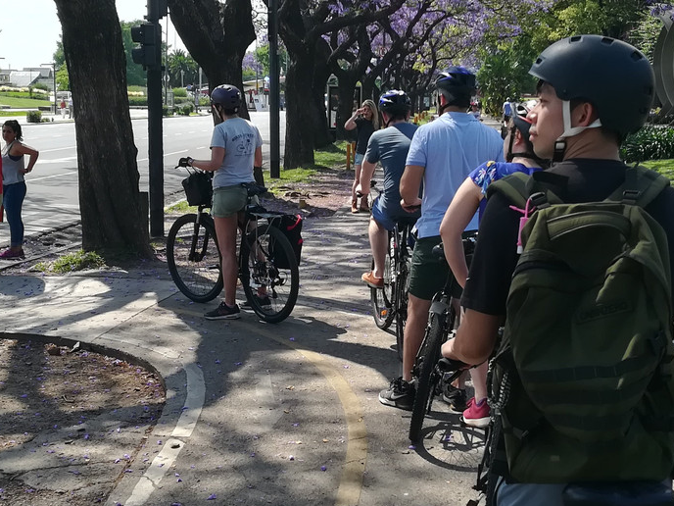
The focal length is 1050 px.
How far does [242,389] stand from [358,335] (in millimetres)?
1585

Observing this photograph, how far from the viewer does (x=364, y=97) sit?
39442 millimetres

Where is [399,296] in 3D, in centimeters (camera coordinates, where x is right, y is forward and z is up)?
(41, 689, -28)

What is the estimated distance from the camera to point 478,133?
5.38m

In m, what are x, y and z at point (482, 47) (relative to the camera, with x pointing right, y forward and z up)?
(7.97, 57.17, 11.24)

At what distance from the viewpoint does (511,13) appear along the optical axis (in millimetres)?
43330

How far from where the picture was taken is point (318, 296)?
922 centimetres

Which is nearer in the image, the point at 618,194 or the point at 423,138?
the point at 618,194

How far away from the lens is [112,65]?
10860 mm

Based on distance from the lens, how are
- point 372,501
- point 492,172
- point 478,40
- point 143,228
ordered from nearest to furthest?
point 492,172
point 372,501
point 143,228
point 478,40

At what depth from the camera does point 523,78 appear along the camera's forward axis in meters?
67.3

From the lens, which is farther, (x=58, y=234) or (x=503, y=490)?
(x=58, y=234)

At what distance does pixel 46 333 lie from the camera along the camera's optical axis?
307 inches

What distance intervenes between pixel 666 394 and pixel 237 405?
419 cm

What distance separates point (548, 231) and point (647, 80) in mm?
517

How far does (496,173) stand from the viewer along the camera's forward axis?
12.7 ft

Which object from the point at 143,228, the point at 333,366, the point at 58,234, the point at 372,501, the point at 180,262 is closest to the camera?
the point at 372,501

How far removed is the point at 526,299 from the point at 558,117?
51 cm

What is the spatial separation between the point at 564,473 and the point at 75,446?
3.94 meters

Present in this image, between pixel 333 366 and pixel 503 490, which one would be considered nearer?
pixel 503 490

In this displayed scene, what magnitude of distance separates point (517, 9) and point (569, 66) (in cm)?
4117

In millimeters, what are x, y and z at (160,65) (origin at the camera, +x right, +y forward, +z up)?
(-2172, 12833, 2305)

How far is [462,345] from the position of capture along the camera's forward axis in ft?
7.91
